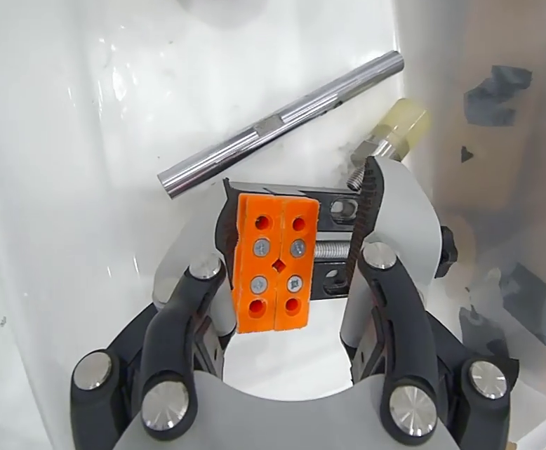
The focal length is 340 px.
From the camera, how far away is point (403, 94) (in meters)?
0.197

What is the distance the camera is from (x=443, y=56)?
6.66 inches

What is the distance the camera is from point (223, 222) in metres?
0.112

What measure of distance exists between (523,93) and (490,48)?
28 mm

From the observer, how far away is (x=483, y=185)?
16.6cm

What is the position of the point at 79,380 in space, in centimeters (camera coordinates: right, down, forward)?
(-4.0, 3.2, 7.6)

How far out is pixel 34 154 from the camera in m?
0.153

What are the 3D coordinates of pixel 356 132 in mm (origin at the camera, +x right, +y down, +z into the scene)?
(46, -53, 195)

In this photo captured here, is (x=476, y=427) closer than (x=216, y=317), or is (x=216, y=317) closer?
(x=476, y=427)

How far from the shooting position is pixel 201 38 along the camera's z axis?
162mm

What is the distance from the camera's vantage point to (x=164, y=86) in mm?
162

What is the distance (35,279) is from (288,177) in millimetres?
126

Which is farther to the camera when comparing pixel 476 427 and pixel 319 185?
pixel 319 185

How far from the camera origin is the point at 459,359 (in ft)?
0.253

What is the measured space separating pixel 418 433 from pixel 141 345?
0.203 feet

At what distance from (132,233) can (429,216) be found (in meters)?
0.136

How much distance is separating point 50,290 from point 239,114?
11.9cm

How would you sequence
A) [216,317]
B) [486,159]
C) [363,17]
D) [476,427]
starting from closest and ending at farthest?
1. [476,427]
2. [216,317]
3. [486,159]
4. [363,17]

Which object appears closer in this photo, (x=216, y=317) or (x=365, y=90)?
(x=216, y=317)

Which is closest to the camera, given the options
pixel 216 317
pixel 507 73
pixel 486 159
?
pixel 216 317

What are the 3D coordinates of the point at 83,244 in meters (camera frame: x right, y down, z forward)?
(-0.088, 0.009, 0.167)

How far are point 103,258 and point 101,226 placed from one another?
0.015 m

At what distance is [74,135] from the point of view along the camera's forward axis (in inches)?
6.15
